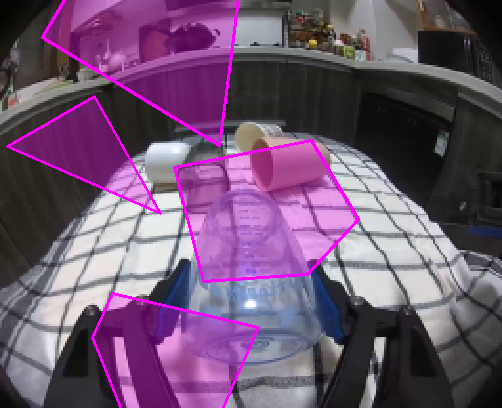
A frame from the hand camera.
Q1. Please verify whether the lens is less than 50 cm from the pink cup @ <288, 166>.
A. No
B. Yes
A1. B. Yes

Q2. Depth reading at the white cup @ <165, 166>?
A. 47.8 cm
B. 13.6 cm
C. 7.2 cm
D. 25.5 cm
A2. D. 25.5 cm

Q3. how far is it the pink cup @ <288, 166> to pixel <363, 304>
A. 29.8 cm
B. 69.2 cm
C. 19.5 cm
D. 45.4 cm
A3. C. 19.5 cm

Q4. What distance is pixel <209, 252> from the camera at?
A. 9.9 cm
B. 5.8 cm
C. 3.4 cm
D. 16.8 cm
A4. A. 9.9 cm

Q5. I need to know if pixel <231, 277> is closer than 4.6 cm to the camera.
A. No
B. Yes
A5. A. No

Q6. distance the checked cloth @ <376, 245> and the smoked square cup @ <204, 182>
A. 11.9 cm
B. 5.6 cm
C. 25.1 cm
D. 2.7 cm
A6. C. 25.1 cm

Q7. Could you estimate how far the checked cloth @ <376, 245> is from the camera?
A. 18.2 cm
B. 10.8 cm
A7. A. 18.2 cm

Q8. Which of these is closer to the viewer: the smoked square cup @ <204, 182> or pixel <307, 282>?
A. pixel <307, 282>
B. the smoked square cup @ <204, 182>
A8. A. pixel <307, 282>

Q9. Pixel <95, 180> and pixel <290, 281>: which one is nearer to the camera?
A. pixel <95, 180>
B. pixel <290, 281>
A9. B. pixel <290, 281>

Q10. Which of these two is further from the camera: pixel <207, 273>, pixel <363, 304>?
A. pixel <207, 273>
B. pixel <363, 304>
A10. A. pixel <207, 273>

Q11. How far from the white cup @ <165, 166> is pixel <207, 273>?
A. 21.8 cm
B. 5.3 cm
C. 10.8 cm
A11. A. 21.8 cm

